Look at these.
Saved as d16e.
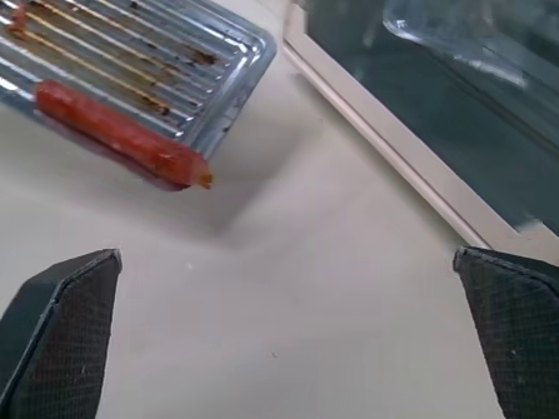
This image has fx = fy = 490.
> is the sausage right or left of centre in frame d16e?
Left.
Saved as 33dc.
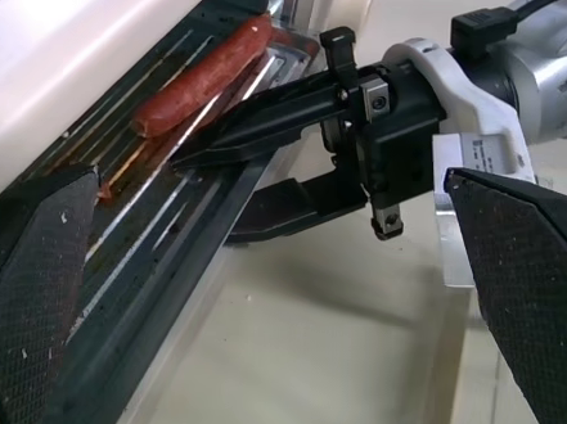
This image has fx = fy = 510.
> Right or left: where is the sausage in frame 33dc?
Left.
